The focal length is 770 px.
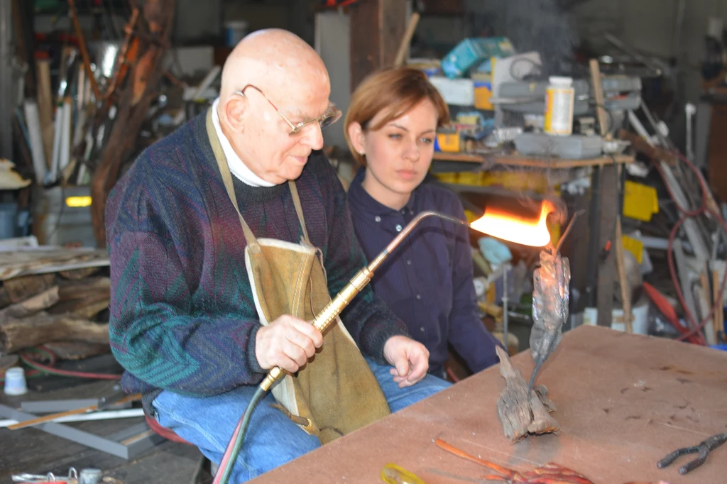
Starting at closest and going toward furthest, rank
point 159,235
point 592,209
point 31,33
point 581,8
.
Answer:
point 159,235 < point 592,209 < point 31,33 < point 581,8

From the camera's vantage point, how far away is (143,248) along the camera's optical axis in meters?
1.83

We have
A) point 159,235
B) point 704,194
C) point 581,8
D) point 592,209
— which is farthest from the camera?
point 581,8

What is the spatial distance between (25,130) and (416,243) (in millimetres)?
4342

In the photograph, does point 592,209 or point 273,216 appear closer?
point 273,216

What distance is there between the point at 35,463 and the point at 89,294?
1492mm

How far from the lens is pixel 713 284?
4.34 metres

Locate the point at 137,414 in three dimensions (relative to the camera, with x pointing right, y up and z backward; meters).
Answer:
(-0.98, -0.75, -3.32)

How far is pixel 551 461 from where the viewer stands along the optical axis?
1443mm

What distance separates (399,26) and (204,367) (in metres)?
2.80

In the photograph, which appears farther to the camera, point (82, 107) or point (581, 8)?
point (581, 8)

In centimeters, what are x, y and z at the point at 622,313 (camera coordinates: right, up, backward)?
(136, -37, -402)

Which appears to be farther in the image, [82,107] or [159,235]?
[82,107]

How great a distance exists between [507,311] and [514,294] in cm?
25

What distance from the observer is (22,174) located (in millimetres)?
5461

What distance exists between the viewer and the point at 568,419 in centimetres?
166

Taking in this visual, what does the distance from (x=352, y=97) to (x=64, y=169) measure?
3.62m

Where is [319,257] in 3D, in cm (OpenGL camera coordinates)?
(-12, -4, -213)

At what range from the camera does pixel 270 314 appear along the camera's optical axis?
76.2 inches

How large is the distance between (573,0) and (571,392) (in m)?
7.02

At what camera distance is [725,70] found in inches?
296

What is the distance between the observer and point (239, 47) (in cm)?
197

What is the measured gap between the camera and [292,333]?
1.67 metres
